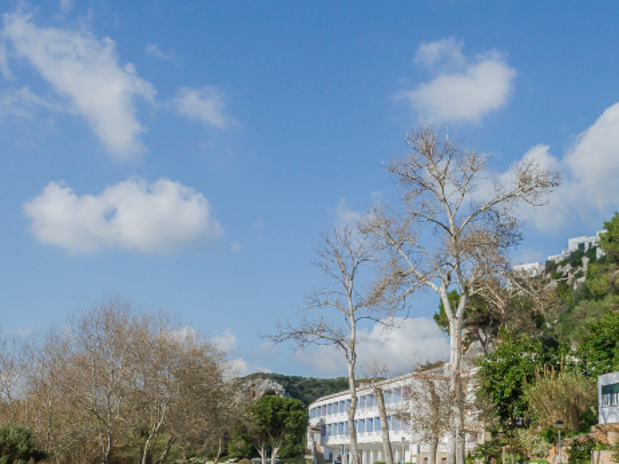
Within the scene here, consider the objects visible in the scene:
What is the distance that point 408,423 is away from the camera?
167 feet

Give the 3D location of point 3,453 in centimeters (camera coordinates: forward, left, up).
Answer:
(2193, 942, -683)

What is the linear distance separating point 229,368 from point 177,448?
7.67 meters

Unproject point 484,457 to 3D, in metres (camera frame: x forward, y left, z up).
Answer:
(43.20, -10.77, -13.89)

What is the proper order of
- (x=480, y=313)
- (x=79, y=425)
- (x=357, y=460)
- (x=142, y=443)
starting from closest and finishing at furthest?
(x=79, y=425)
(x=142, y=443)
(x=357, y=460)
(x=480, y=313)

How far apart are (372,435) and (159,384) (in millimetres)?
45559

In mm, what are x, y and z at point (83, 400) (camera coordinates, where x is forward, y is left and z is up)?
(31736, 10077, -7520)

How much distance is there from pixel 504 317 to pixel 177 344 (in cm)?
1921

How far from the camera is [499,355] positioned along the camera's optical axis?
45182mm

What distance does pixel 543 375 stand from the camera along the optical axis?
143 ft

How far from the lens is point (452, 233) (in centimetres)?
3409

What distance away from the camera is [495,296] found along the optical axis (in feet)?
105

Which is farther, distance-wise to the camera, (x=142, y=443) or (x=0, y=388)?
(x=142, y=443)

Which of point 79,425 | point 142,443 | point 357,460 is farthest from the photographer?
point 357,460

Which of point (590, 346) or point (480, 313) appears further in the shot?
point (480, 313)

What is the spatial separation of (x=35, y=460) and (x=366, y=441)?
59534 mm

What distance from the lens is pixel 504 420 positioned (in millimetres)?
44589

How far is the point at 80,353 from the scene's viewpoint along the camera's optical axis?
3560cm

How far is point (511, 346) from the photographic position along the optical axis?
149 ft

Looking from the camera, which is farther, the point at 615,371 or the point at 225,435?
the point at 225,435

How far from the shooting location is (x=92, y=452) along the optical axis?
32262 millimetres

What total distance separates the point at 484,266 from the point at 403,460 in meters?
46.4

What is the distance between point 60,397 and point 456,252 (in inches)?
780
